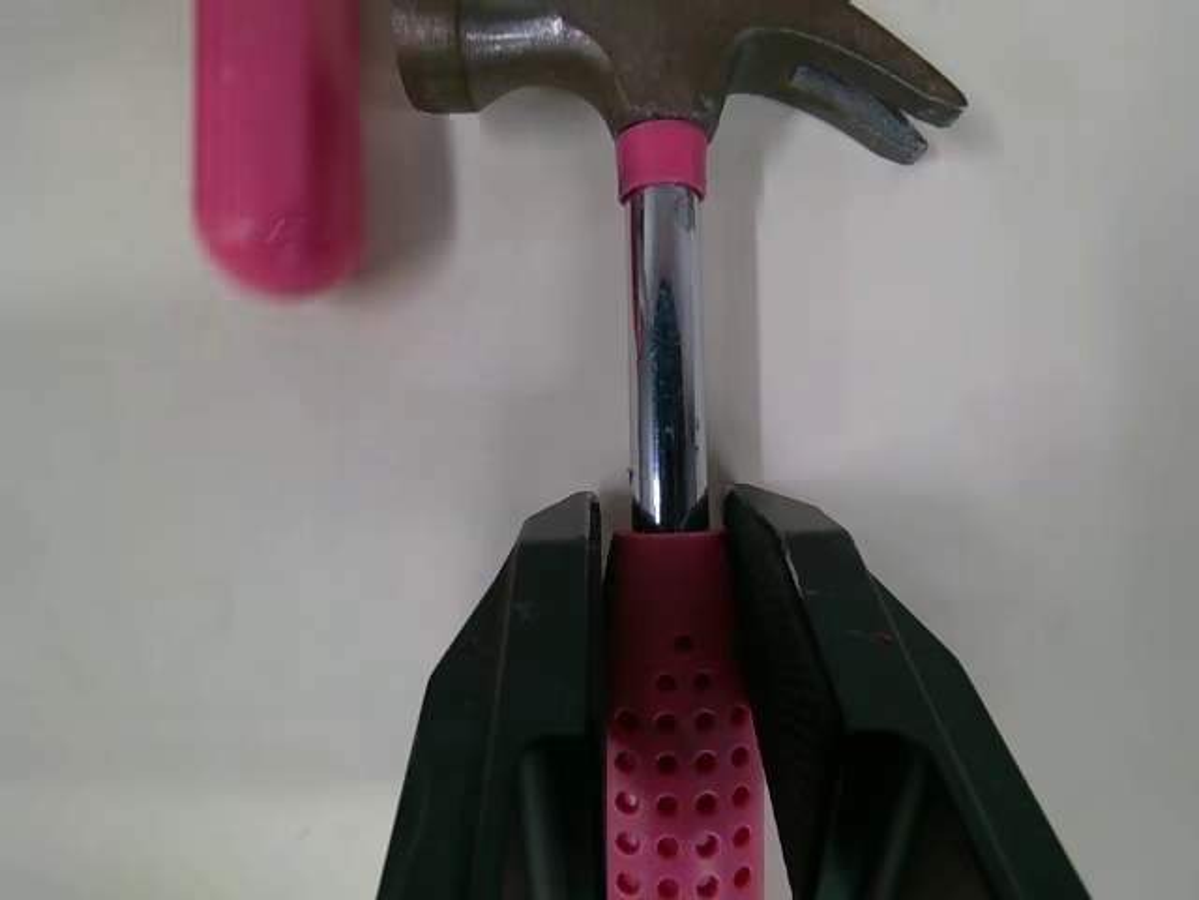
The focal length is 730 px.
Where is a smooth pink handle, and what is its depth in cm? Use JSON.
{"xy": [276, 60], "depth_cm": 9.0}
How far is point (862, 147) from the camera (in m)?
0.102
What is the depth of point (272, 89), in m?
0.090
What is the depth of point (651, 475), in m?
0.090
